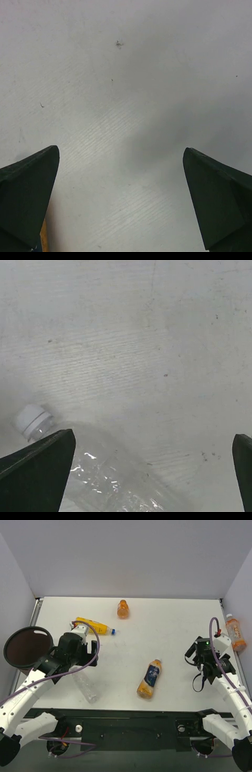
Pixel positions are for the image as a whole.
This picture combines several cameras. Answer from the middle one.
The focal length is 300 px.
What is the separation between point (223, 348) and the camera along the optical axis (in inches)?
12.56

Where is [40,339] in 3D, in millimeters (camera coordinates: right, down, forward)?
(-86, -47, 319)

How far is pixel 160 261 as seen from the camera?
1.055 feet

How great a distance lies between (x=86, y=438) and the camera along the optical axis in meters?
0.316

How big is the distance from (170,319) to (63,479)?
22.7cm

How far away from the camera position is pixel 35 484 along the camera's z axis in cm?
11.0

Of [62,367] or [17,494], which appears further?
[62,367]

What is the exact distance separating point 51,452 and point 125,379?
19.8 cm

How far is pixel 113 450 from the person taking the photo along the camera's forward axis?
31.6cm

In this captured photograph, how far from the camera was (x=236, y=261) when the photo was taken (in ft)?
1.055

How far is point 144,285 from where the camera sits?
0.321 meters

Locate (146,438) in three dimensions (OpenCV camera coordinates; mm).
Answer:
(22, 56, 317)

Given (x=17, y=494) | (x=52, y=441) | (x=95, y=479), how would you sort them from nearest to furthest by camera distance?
(x=17, y=494) < (x=52, y=441) < (x=95, y=479)

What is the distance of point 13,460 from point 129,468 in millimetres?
223

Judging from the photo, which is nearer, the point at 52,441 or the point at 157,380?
the point at 52,441

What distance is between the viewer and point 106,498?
313 millimetres

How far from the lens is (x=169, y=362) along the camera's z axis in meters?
0.319

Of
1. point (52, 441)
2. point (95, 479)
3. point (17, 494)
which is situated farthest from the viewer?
point (95, 479)

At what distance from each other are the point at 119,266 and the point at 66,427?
0.581ft

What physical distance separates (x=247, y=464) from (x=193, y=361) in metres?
0.210

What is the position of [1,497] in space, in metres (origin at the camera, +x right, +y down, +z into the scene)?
(-0.036, 0.032, 0.088)

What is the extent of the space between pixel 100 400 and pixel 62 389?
0.040 m
